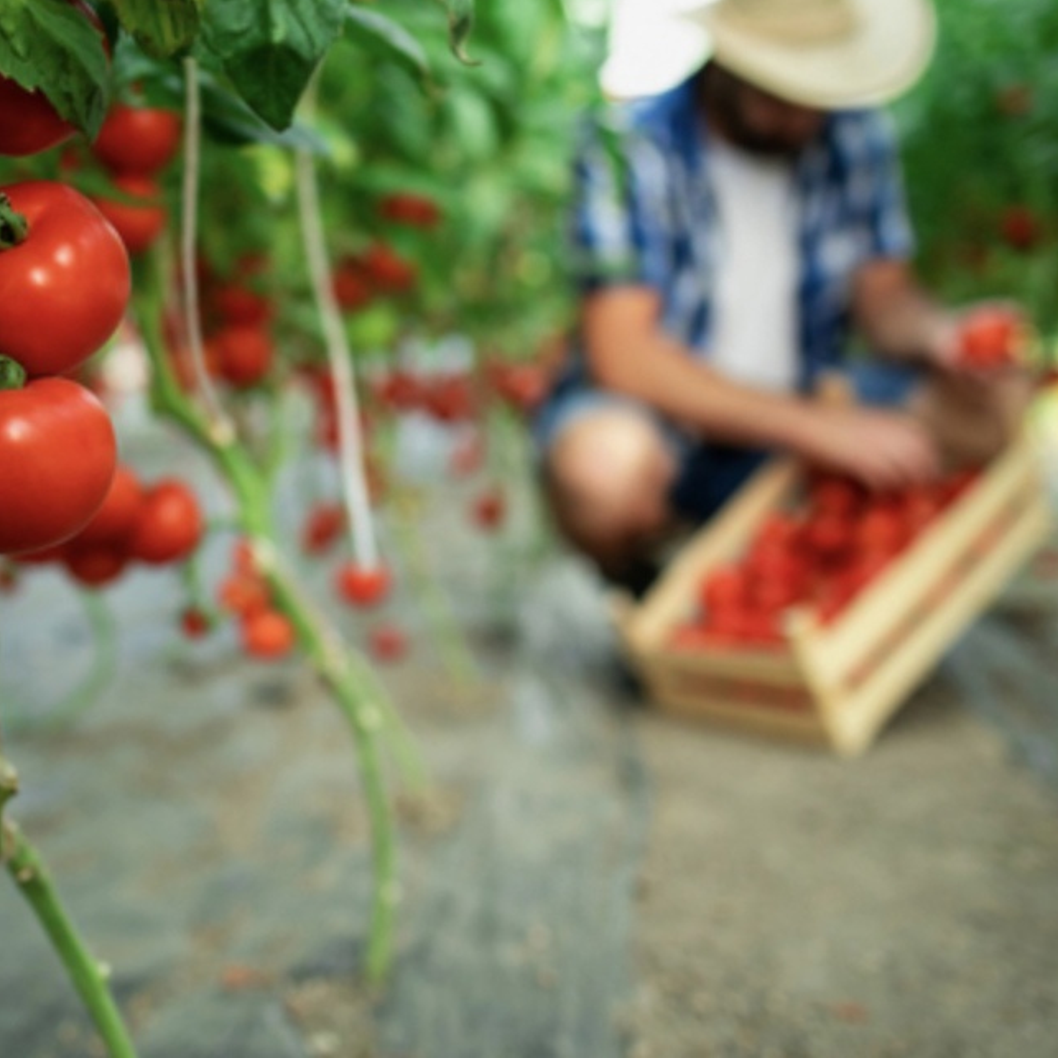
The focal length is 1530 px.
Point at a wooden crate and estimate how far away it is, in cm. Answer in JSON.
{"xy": [863, 635], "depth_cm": 150.9}
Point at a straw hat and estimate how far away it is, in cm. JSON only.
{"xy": [818, 20], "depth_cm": 179.9}
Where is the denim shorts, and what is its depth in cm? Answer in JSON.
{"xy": [695, 453], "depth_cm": 196.9}
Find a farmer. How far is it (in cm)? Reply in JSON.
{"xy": [761, 269], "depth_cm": 193.3}
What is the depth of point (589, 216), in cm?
182.6
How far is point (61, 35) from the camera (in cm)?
67.4
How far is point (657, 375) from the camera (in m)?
1.774
